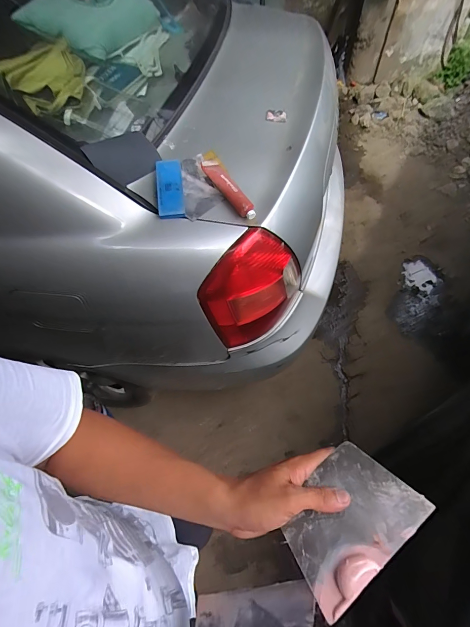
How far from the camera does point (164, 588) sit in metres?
0.37

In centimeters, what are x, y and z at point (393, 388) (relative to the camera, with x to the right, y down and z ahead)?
(71.1, 33.5, 146.5)

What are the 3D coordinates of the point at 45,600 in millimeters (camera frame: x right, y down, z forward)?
(-129, 196, 223)

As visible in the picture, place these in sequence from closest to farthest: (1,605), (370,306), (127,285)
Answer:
(1,605) → (127,285) → (370,306)

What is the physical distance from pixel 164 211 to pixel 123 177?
14.5 centimetres

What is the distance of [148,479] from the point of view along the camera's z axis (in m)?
0.36

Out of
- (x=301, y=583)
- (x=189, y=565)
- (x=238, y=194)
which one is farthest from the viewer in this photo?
(x=238, y=194)

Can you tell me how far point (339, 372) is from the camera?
5.195ft

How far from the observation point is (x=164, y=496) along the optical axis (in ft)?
1.17

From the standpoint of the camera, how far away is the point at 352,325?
171.7 cm

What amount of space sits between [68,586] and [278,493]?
0.19 meters

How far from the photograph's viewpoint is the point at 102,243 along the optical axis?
0.70 meters

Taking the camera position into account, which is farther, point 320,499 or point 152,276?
point 152,276

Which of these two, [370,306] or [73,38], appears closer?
[73,38]

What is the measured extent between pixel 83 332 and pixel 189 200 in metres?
0.44

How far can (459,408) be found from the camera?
0.91 meters

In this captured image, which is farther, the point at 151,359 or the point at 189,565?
the point at 151,359

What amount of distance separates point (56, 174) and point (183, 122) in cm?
35.5

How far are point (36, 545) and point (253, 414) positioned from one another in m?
1.28

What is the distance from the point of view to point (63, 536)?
0.26 metres

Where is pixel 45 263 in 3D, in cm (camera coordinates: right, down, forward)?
(-42.4, -11.1, 73.1)

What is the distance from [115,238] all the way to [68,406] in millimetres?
433

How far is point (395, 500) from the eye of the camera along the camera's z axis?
33.8cm
